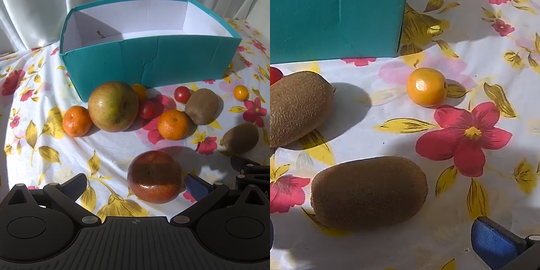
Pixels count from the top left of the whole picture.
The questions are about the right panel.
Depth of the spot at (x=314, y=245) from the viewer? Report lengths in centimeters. 18.5 centimeters
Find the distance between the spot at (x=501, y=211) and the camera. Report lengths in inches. 8.6 inches
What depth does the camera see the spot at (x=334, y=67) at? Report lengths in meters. 0.264 meters
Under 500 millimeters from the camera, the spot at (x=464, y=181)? yes
